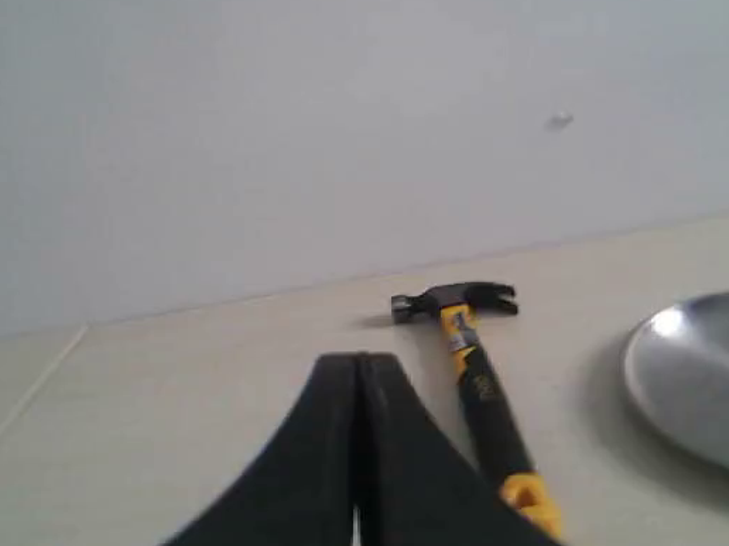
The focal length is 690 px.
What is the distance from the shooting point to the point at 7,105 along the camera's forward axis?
58.2 cm

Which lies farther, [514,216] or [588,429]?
[514,216]

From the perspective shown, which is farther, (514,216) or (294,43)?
(514,216)

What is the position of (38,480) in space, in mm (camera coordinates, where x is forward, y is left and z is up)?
(486, 221, -140)

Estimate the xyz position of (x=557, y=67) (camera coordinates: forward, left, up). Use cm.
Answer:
(57.0, -16.0, 17.1)

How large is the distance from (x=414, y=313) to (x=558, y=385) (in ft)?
0.489

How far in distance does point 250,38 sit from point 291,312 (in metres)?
0.243

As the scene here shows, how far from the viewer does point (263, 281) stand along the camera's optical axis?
0.666m

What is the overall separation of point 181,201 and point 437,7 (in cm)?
28.0

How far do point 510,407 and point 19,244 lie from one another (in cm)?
46.6

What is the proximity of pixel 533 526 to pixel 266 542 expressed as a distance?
27mm

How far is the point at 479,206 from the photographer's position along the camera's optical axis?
0.631 metres

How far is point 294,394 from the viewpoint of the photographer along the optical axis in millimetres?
514

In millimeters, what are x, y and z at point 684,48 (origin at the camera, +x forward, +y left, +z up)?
(565, -262, 184)

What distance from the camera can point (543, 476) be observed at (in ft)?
1.295

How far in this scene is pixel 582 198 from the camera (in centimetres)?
62.8

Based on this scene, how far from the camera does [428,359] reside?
1.711 ft

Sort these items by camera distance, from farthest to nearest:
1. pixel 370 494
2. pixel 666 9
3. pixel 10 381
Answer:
pixel 10 381
pixel 666 9
pixel 370 494

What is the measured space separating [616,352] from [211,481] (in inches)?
11.08

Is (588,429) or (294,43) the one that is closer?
(588,429)

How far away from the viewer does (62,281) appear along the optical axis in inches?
26.10

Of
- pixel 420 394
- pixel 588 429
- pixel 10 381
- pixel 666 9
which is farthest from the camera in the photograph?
pixel 10 381

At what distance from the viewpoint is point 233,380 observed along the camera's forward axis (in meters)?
0.549
